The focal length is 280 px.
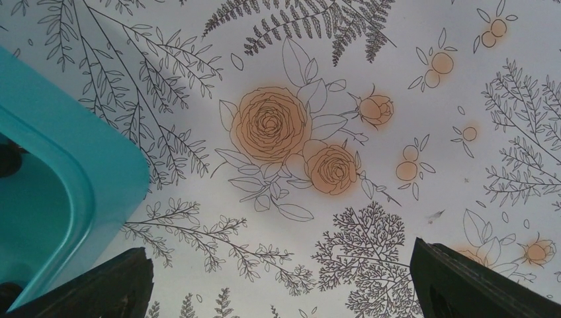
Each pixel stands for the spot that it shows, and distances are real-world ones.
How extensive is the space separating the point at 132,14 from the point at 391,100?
13.7cm

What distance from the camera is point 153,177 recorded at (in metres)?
0.145

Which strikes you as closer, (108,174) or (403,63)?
(108,174)

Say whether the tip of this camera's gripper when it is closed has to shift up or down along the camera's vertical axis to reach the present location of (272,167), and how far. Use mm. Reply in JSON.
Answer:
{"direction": "up", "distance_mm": 31}

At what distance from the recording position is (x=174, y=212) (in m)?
0.148

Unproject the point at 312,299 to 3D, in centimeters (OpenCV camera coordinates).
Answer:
(1.8, 7.9, 16.2)

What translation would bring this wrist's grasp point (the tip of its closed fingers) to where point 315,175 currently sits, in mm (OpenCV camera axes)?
(16, -27, 58)

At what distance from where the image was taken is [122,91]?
0.138 m

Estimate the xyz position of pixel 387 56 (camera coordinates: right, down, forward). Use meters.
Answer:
(0.056, -0.055, 0.150)

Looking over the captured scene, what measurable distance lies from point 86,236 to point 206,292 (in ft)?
0.265

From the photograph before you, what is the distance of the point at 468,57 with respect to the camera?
0.508 feet

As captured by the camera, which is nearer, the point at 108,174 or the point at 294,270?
the point at 108,174

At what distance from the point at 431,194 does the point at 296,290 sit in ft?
0.311

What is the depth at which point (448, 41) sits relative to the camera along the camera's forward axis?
15.2 centimetres

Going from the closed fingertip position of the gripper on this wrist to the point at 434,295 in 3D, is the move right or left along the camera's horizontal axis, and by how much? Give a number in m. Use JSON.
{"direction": "right", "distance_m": 0.046}

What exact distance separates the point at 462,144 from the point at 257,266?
5.28 inches

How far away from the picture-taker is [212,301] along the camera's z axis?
156 millimetres

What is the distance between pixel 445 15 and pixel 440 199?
101 mm

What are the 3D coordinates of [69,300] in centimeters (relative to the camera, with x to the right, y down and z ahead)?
(-4.7, 3.1, 6.2)

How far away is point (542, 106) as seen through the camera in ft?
0.535

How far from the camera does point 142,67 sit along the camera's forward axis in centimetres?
13.7

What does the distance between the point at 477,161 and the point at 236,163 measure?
0.452ft

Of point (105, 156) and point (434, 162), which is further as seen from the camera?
point (434, 162)

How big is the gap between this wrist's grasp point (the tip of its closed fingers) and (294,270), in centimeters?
6.9

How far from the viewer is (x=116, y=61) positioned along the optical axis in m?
0.136
